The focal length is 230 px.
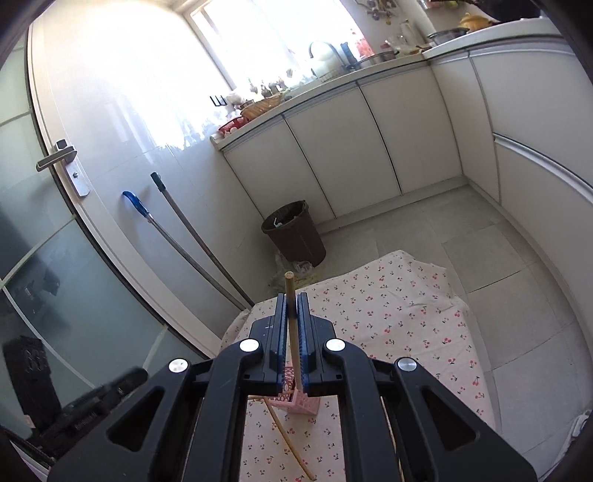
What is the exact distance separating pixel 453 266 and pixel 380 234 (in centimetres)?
46.2

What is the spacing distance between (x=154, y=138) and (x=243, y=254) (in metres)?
0.693

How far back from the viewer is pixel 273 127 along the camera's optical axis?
1.055 m

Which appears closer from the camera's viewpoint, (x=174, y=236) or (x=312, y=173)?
(x=174, y=236)

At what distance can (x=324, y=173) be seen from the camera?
1155 millimetres

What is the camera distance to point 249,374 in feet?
0.229

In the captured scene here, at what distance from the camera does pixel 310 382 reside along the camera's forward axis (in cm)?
6.6

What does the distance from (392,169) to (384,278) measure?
30.55 inches

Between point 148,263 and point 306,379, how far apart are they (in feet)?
2.343

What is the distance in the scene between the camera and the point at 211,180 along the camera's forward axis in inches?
41.20

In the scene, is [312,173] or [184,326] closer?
[184,326]

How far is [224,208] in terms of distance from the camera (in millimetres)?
1081

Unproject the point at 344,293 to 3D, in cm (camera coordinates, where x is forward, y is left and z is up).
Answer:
(56.9, -13.2, -12.4)

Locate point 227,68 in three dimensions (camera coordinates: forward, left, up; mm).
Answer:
(1394, 532, 1443)

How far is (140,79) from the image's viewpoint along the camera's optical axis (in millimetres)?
679

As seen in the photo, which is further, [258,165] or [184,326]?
[258,165]

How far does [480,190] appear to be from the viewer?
86.6cm

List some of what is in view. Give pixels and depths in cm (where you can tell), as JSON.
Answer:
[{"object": "wooden chopstick", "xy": [289, 285]}, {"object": "basket", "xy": [296, 402], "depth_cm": 30.3}, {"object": "brown bin", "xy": [294, 233], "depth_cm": 107.3}, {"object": "cloth-covered table", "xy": [407, 318], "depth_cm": 41.1}]
